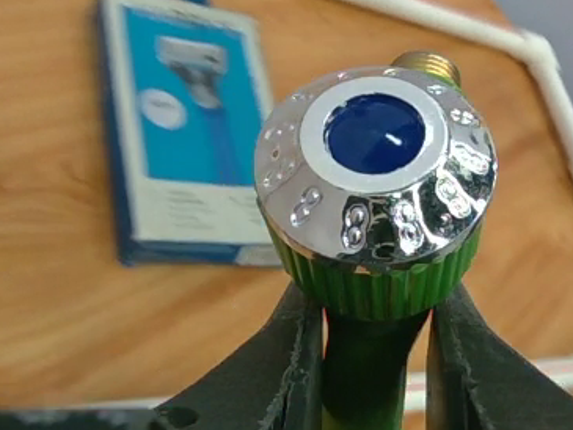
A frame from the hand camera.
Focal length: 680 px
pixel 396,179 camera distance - 0.097 m
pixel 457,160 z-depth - 0.099 m
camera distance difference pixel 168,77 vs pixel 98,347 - 0.077 m
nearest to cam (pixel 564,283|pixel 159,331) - pixel 159,331
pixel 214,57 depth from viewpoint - 0.485 m
